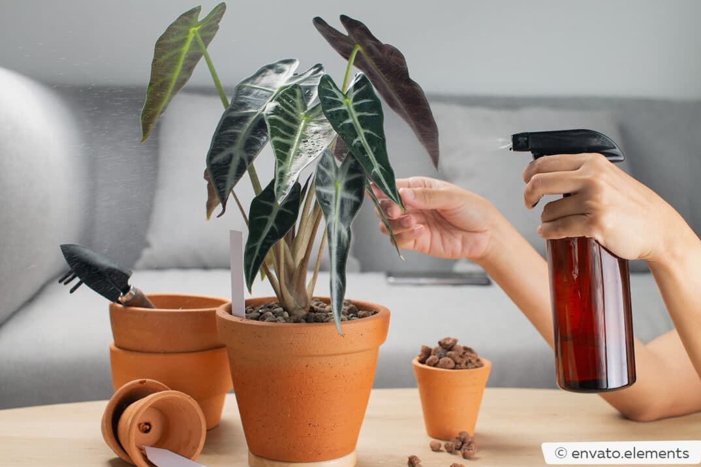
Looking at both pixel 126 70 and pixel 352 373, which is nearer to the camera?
pixel 352 373

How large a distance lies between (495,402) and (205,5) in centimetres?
86

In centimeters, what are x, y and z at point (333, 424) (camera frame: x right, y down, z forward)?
(-2, 18, 60)

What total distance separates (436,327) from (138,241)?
0.63m

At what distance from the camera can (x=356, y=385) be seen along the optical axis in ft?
1.99

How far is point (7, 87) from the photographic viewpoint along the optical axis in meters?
1.20

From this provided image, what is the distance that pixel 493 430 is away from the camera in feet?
2.40

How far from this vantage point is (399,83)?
2.36ft

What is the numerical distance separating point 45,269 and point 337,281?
2.87ft

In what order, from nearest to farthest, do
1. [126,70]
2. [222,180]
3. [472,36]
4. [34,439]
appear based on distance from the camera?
1. [222,180]
2. [34,439]
3. [126,70]
4. [472,36]

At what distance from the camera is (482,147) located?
59.9 inches

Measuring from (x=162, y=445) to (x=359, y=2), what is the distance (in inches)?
37.5

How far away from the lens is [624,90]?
1549 millimetres

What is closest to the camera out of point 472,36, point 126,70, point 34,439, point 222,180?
point 222,180

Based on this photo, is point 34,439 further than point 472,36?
No

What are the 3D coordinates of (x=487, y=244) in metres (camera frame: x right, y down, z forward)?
(0.18, 0.01, 0.86)

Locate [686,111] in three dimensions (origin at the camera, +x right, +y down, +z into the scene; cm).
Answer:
(82, -30, 161)

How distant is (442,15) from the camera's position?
134 centimetres

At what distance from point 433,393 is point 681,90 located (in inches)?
49.7

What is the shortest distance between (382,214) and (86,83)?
829 mm

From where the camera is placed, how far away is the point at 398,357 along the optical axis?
4.39 ft

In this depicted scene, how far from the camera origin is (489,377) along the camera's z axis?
4.46 ft

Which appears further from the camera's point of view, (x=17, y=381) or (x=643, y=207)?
(x=17, y=381)
